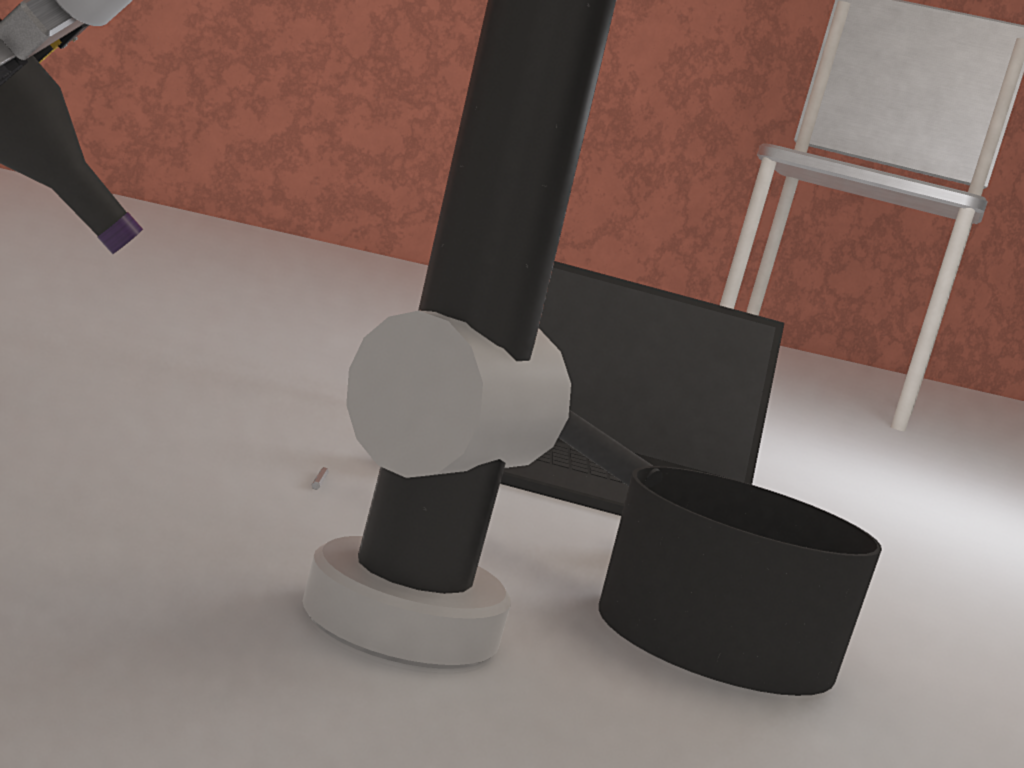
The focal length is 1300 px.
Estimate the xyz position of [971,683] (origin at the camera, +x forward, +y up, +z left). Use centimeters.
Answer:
(94.4, -21.7, -33.3)

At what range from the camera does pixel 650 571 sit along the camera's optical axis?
0.823 m

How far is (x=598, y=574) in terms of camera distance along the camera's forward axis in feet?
3.168

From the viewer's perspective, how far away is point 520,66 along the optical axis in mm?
674

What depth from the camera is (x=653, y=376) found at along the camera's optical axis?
55.34 inches

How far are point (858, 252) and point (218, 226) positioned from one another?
199.7 cm

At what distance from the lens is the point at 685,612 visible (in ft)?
2.643

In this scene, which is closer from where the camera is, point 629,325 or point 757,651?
point 757,651

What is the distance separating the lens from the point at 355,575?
70.8 centimetres

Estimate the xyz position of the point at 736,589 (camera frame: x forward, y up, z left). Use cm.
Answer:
(79.4, -12.5, -13.7)

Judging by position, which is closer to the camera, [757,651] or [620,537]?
[757,651]

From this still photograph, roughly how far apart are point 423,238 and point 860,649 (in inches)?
98.35

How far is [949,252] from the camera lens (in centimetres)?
243.0

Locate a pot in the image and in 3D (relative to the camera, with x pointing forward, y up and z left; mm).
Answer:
(728,574), at (794, -116, -132)

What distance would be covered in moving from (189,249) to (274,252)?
355mm

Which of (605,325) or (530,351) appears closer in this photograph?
(530,351)

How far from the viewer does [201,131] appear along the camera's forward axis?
304.0 cm

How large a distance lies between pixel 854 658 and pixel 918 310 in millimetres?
3361
